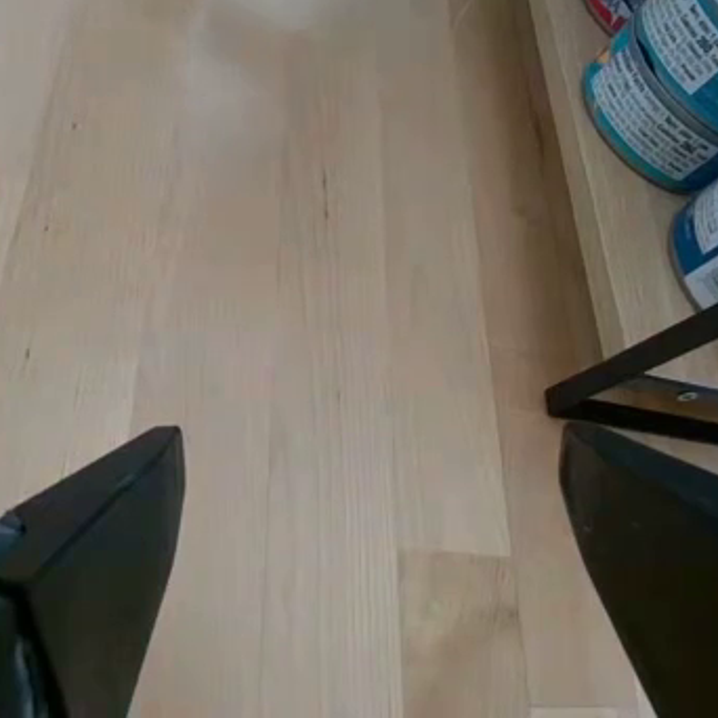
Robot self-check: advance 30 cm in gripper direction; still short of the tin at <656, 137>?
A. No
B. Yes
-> A.
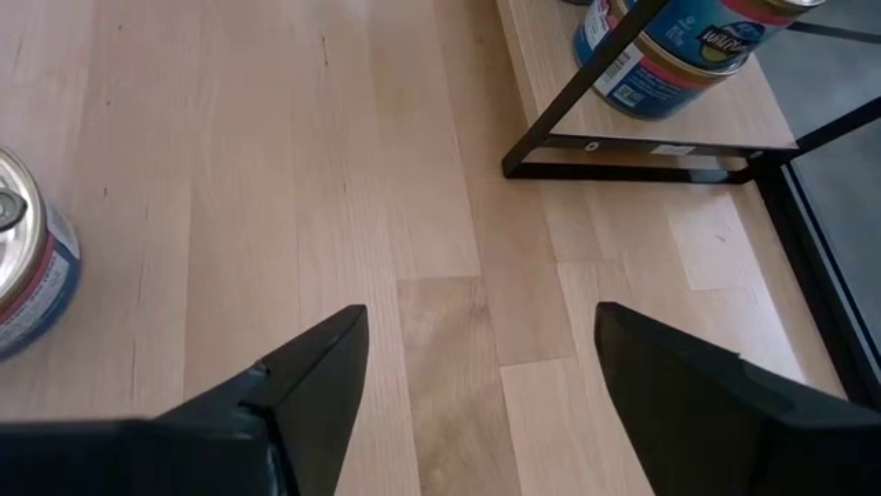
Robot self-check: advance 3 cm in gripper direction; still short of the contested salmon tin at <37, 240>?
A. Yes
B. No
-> A.
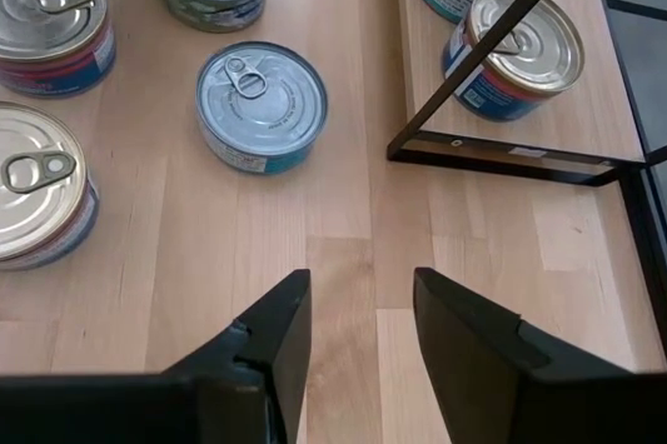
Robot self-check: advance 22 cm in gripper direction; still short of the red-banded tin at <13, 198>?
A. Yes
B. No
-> B.
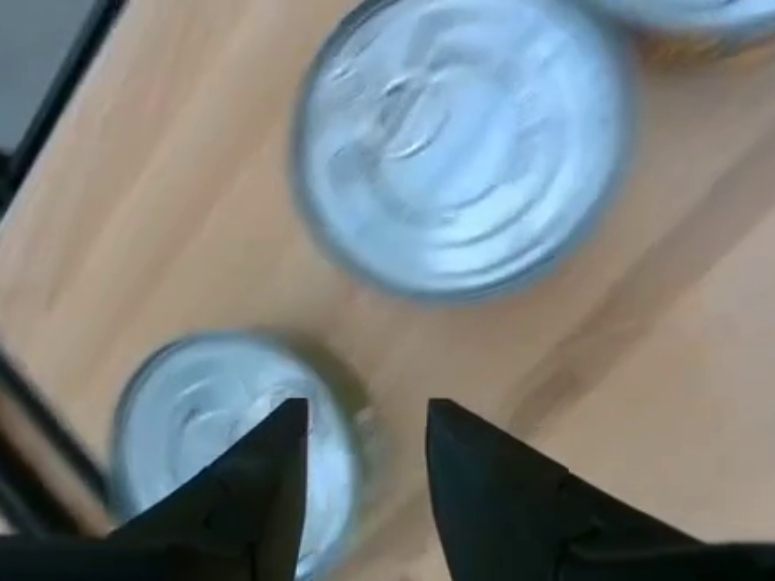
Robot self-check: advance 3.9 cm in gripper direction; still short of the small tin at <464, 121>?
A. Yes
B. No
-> A.
